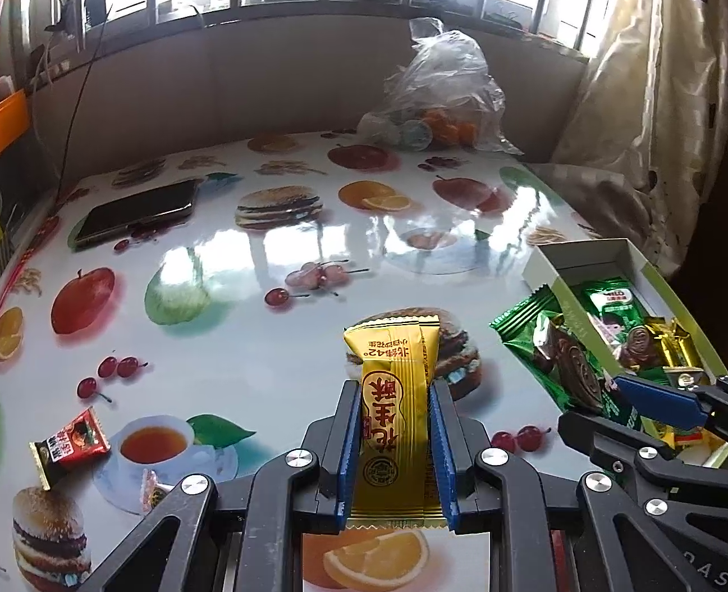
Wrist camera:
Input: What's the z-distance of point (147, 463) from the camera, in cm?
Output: 16.4 centimetres.
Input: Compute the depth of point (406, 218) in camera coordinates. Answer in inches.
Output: 13.5 inches.
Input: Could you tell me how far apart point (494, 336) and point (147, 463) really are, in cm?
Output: 25.6 centimetres.
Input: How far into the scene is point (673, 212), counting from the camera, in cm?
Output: 45.3 centimetres.
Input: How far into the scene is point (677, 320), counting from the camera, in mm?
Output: 234 millimetres.
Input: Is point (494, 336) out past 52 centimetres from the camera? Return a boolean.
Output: False
